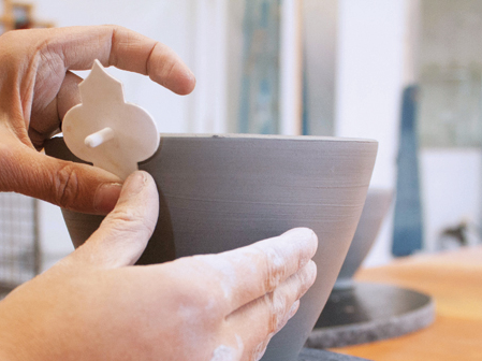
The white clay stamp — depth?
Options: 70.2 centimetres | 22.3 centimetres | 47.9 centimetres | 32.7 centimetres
47.9 centimetres
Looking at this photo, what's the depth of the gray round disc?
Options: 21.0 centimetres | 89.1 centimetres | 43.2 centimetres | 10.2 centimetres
89.1 centimetres
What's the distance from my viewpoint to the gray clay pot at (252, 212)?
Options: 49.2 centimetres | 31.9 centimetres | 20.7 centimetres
49.2 centimetres
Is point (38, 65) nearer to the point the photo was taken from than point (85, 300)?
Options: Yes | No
No
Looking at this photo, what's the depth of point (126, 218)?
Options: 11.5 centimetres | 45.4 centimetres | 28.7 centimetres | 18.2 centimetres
45.4 centimetres
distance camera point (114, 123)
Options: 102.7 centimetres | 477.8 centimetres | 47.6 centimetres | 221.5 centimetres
47.6 centimetres
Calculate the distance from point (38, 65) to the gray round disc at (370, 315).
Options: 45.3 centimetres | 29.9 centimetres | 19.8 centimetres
45.3 centimetres
